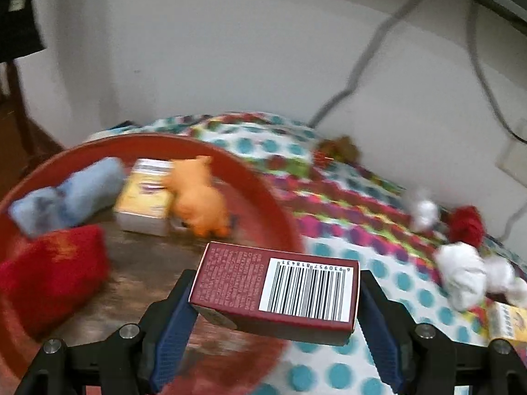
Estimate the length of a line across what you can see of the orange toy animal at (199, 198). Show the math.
True size: about 5.0 cm
Edge pixels: (170, 207), (221, 192)
Size in pixels = sqrt((221 - 170)^2 + (207 - 192)^2) = 53 px
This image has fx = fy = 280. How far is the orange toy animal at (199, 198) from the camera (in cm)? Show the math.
Distance from the camera = focal length * true size / size in pixels = 280 * 5.0 / 53 = 26.4 cm
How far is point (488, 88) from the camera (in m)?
0.285
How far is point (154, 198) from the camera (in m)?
0.264
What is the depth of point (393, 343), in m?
0.070
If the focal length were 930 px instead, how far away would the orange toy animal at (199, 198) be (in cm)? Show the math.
Distance from the camera = focal length * true size / size in pixels = 930 * 5.0 / 53 = 87.7 cm
